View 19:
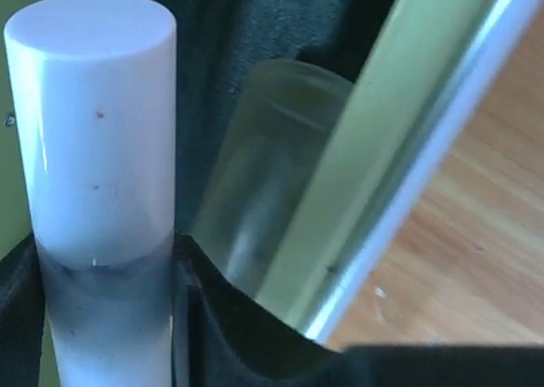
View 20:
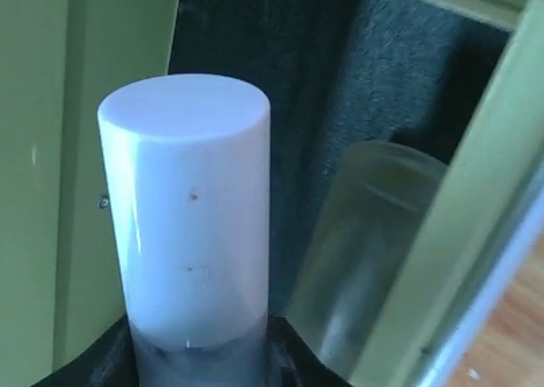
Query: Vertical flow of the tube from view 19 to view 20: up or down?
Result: down
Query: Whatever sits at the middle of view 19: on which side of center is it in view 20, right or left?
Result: right
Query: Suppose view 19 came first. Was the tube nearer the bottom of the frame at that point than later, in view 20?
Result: no
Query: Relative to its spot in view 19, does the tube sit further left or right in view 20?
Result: right
